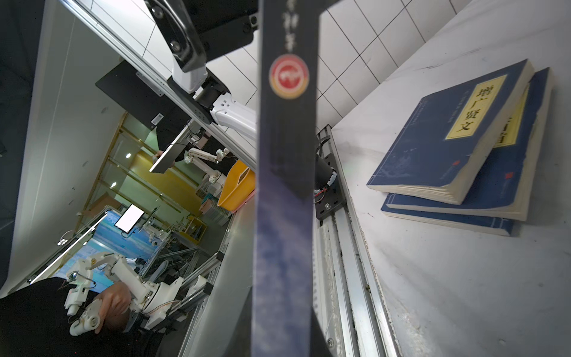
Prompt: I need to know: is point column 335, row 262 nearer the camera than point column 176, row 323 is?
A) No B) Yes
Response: B)

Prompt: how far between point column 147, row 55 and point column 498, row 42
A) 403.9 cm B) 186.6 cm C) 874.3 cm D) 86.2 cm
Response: D)

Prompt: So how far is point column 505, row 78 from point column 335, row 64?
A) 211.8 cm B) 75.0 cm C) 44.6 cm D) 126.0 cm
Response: C)

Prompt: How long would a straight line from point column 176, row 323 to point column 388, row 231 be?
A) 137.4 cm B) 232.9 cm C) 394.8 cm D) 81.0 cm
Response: D)

